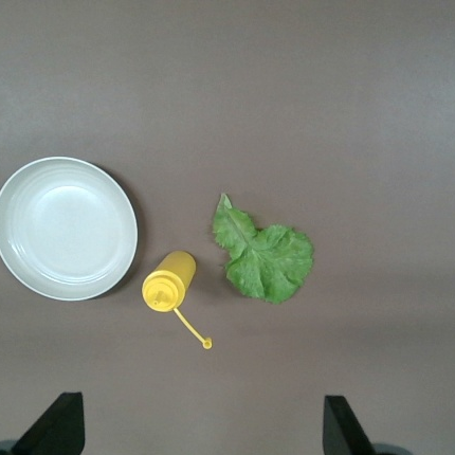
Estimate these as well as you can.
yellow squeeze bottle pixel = 167,284
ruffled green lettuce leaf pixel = 265,257
